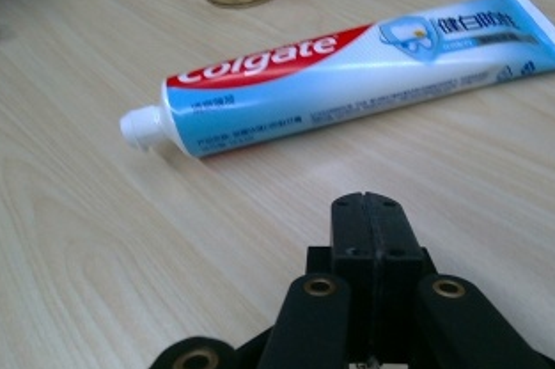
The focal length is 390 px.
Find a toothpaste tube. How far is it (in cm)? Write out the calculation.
Location: (348, 66)
Edges: (120, 130), (553, 25)
Apparent span = √((553 - 120)² + (130 - 25)²) = 446 px
Actual span ≈ 20.7 cm
Depth = focal length × actual span / apparent span = 390 × 20.7 / 446 = 18.1 cm
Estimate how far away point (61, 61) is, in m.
0.255
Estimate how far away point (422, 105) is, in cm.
18.4
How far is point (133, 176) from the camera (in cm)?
19.0
